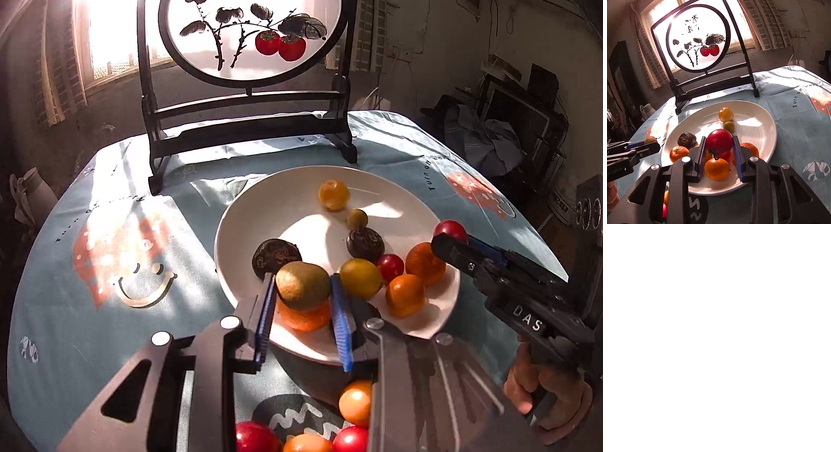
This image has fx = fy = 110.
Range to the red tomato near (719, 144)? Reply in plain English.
The red tomato near (719, 144) sits about 10.5 centimetres away.
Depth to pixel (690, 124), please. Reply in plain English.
Looks like 30.3 centimetres.
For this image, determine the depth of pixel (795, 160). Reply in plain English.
It's roughly 12.2 centimetres from the lens.
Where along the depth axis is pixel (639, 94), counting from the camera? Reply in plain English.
I'd estimate 128.1 centimetres.
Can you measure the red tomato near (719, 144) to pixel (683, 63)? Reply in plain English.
Roughly 43.2 centimetres.
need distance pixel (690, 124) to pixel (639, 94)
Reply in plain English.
It's about 153.8 centimetres.
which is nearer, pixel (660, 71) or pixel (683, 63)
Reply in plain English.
Looks like pixel (683, 63).
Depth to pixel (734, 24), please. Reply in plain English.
27.6 centimetres or so.
